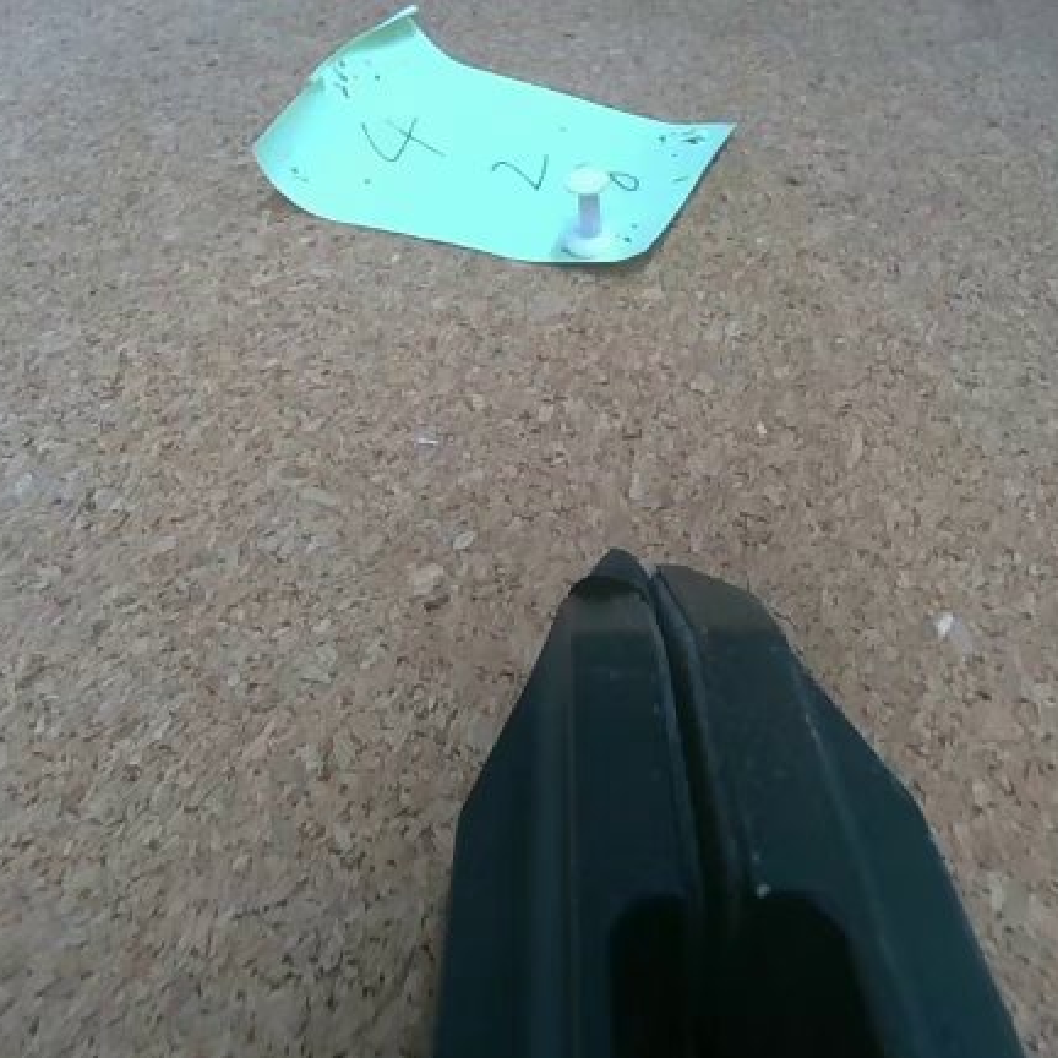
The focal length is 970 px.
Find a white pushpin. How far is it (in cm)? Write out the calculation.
Location: (584, 238)
Edge pixels: (587, 165), (587, 258)
Span in pixels = 258 - 165 = 93 px
True span ≈ 1.6 cm
Distance from the camera = focal length · true span / span in pixels = 970 · 1.6 / 93 = 16.7 cm
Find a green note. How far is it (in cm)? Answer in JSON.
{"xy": [405, 140], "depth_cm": 17.7}
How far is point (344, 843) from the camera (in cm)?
9.0
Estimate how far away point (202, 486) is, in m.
0.120
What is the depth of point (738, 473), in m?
0.121
